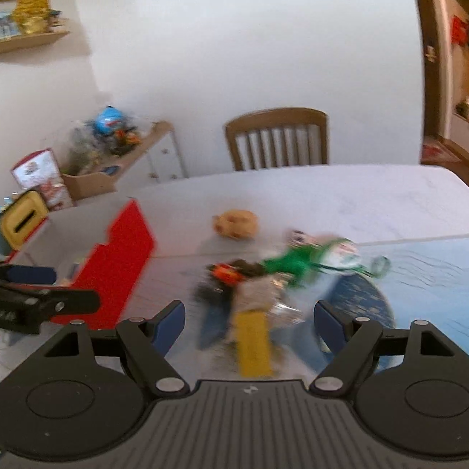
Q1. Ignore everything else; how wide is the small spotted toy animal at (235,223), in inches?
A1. 1.9 in

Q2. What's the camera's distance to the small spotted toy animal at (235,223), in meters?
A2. 0.436 m

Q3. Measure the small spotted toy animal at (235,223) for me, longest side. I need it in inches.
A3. 3.0 in

